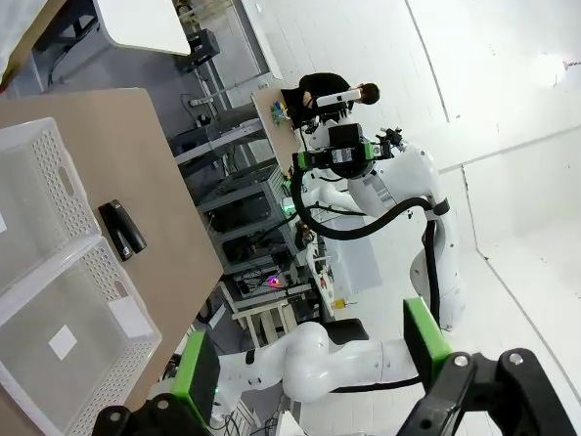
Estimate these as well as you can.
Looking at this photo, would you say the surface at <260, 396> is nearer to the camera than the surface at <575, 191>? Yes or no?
Yes
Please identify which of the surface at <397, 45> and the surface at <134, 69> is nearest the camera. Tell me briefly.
It looks like the surface at <134, 69> is nearer.
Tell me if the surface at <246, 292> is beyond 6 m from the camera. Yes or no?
No
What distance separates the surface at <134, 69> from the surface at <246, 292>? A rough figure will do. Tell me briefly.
The distance is about 2.1 m.
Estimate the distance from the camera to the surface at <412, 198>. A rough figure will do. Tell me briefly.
The camera is 0.7 m from the surface at <412, 198>.
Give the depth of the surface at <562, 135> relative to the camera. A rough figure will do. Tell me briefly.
I'd say 3.1 m.
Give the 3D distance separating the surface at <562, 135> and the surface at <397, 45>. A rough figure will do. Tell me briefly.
About 2.2 m apart.
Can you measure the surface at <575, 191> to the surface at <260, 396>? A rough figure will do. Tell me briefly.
It comes to 4.2 m.
